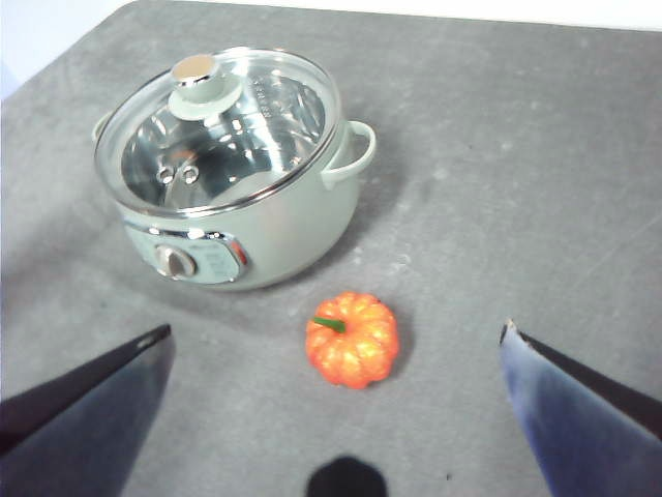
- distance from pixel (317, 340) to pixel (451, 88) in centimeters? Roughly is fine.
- 42 cm
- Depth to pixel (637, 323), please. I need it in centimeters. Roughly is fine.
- 41 cm
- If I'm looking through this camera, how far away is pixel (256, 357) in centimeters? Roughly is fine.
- 44 cm
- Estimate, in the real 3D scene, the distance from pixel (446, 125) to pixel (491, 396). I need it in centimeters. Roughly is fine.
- 35 cm
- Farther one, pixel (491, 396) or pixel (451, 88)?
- pixel (451, 88)
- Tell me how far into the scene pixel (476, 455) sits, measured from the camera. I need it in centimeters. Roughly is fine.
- 36 cm
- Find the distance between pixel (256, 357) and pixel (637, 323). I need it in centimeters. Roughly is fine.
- 34 cm
